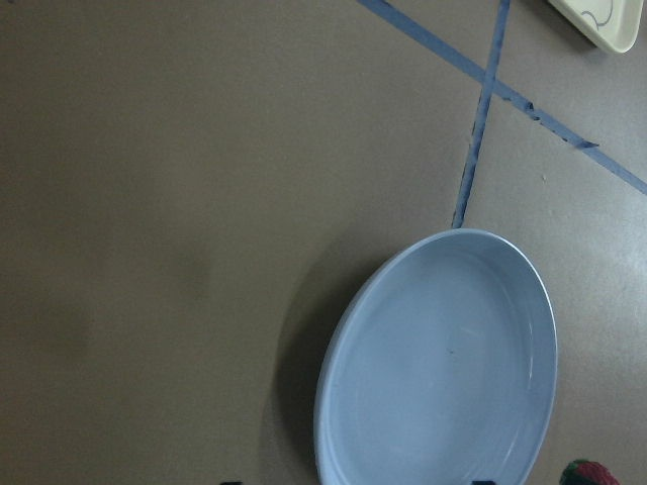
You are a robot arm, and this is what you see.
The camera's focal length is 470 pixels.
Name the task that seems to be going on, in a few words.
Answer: Handling or moving dishes
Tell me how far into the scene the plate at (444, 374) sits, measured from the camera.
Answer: 0.302 meters.
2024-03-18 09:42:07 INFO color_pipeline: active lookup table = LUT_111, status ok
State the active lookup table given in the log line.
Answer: LUT_111
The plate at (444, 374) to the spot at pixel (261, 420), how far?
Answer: 0.127 meters.
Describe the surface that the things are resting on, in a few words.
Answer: A plain brownish-grey surface
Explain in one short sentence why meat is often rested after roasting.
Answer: Resting lets the juices settle so the meat stays moist when cut.
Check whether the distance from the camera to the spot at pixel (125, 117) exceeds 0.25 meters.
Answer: No.
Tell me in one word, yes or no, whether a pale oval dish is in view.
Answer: Yes
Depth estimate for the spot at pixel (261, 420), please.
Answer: 0.236 meters.
